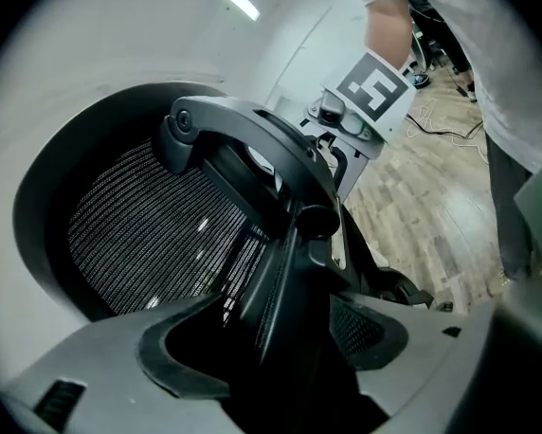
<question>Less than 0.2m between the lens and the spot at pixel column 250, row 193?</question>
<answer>Yes.</answer>
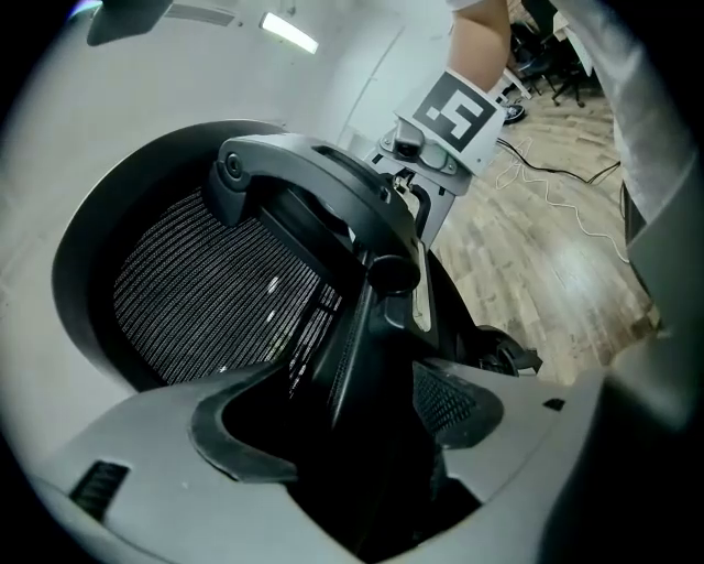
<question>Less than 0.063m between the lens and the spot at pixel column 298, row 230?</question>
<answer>No.</answer>
